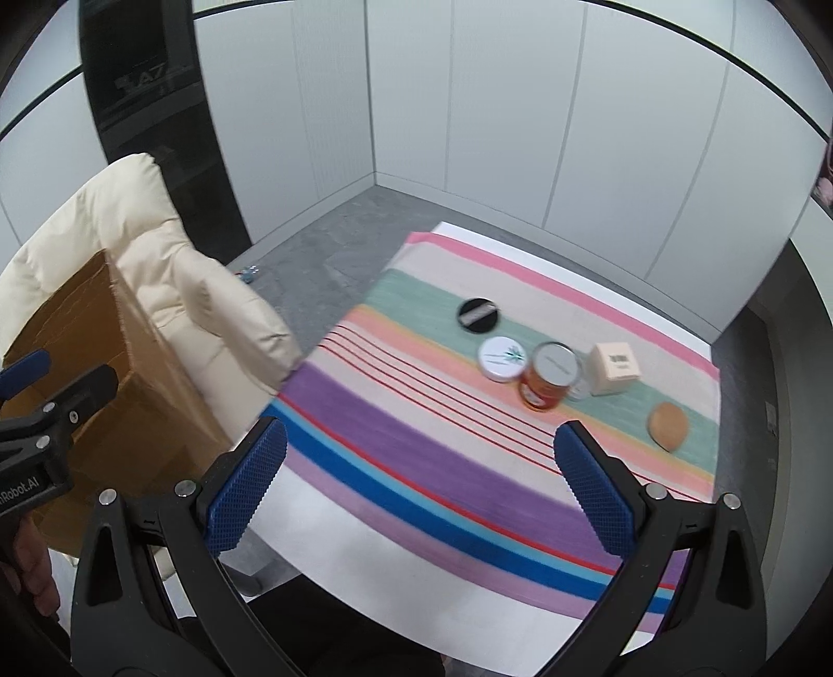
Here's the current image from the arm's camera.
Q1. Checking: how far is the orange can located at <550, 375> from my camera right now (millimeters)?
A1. Roughly 299 mm.

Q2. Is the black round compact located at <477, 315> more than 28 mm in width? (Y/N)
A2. Y.

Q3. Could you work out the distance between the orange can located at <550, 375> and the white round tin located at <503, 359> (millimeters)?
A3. Roughly 72 mm.

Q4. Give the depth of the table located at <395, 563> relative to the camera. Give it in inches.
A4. Roughly 9.5 in.

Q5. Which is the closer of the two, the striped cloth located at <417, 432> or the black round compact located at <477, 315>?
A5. The striped cloth.

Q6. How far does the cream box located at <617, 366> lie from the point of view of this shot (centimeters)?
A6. Roughly 31.9 cm.

